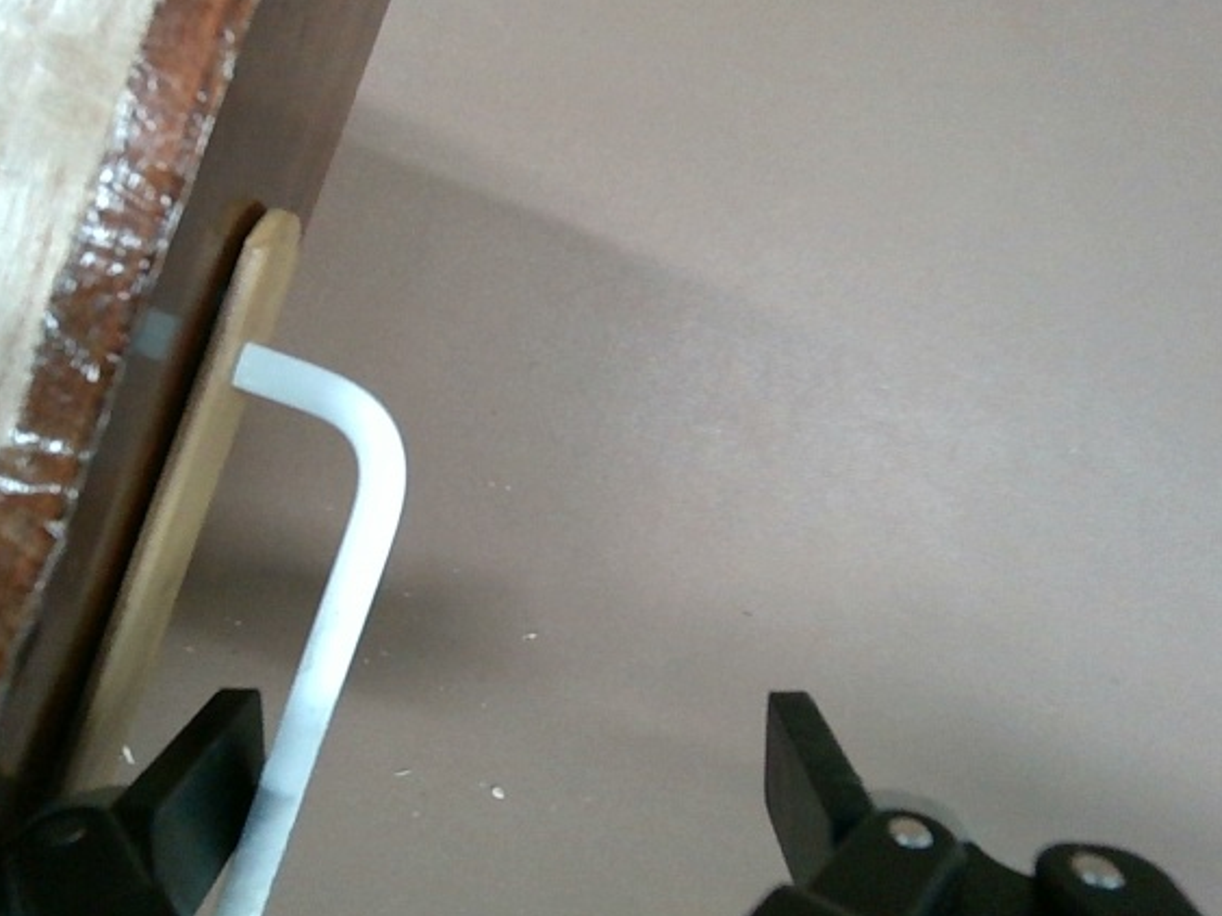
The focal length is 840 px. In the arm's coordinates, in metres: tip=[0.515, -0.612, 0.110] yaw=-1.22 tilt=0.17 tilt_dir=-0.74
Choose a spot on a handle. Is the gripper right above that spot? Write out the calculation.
Handle: at (359, 541)
Where the gripper would land: (489, 604)
Offset right in the image ≈ -0.026 m
Offset up in the image ≈ 0.045 m
Image right, in the arm's axes = (cos(yaw), sin(yaw)) = (cos(-1.22), sin(-1.22)) = (0.344, -0.939)
Image up, in the arm's axes = (-sin(yaw), cos(yaw)) = (0.939, 0.344)
Move = offset right * image right + offset up * image up = -0.026 * (0.344, -0.939) + 0.045 * (0.939, 0.344) = (0.033, 0.040) m
Target = tip + move = (0.515, -0.612) + (0.033, 0.040) = (0.548, -0.572) m
Distance to move = sqrt(0.033^2 + 0.040^2) = 0.052 m
Lined up (within 0.02 m)? 0.052 >= 0.02, so no
